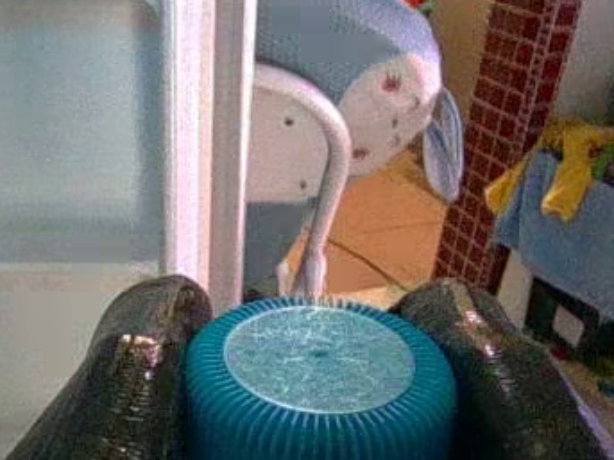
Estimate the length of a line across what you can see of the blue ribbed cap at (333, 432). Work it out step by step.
Physical size: about 2.6 cm
Edge pixels: (188, 432), (450, 432)
Apparent size = 450 - 188 = 262 px
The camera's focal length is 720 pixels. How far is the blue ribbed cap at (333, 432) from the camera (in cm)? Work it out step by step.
Depth = focal length * physical size / apparent size = 720 * 2.6 / 262 = 7.1 cm
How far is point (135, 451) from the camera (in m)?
0.063
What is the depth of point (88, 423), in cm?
6.5
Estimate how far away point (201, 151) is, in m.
0.504
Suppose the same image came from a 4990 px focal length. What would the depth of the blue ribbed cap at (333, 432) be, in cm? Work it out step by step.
Depth = focal length * physical size / apparent size = 4990 * 2.6 / 262 = 49.5 cm
